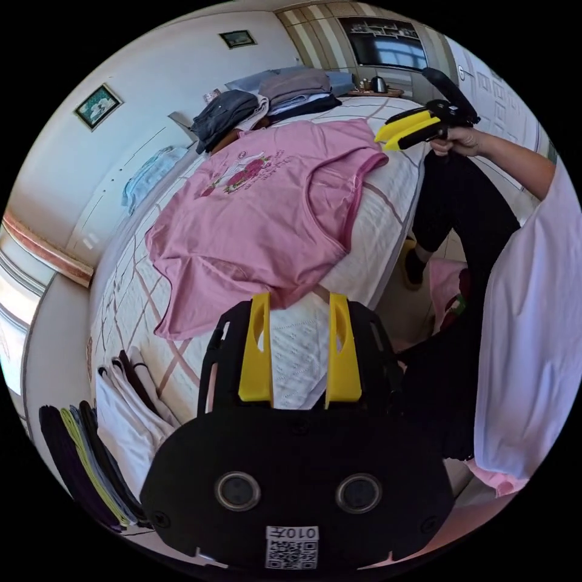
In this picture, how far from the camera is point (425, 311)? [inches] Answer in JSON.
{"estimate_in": 25.9}
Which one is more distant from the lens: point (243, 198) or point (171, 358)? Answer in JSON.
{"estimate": "point (243, 198)"}
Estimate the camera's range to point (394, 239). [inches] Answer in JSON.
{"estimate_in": 9.8}
